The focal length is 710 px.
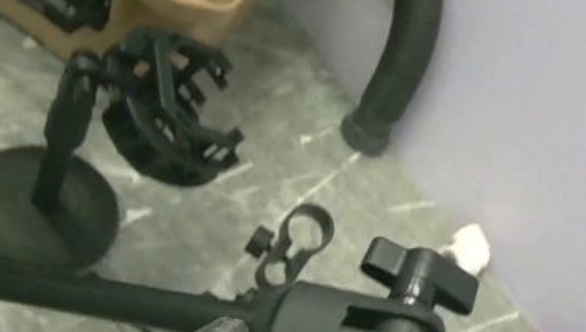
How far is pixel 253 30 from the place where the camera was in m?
0.795

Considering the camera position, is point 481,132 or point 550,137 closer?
point 550,137

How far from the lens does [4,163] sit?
591 mm

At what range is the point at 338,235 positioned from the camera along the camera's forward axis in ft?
2.275

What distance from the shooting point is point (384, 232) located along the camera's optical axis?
71.5cm

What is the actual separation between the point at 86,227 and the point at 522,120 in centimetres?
39.3

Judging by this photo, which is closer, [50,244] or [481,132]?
[50,244]

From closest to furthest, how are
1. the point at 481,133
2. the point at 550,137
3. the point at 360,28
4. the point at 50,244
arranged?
the point at 50,244 → the point at 550,137 → the point at 481,133 → the point at 360,28

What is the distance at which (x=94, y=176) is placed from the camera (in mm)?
613

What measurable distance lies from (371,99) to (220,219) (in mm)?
201

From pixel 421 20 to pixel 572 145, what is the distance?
18.1cm

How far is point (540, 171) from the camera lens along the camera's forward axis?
66.7cm

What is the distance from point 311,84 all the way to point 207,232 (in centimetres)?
22.4

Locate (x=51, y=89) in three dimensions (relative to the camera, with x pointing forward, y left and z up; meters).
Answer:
(0.661, 0.197, 0.061)

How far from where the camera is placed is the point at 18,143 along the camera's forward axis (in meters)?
0.622

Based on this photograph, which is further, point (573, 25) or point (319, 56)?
point (319, 56)

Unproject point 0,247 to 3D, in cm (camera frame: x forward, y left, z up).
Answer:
(55.7, 20.4, -6.0)

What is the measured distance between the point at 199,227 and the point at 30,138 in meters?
0.147

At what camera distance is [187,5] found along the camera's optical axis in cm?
53.2

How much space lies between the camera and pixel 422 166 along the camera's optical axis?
772mm

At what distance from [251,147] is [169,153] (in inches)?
10.06

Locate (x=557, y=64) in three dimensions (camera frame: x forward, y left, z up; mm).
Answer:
(618, -236, 92)

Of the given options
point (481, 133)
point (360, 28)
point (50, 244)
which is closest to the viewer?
point (50, 244)
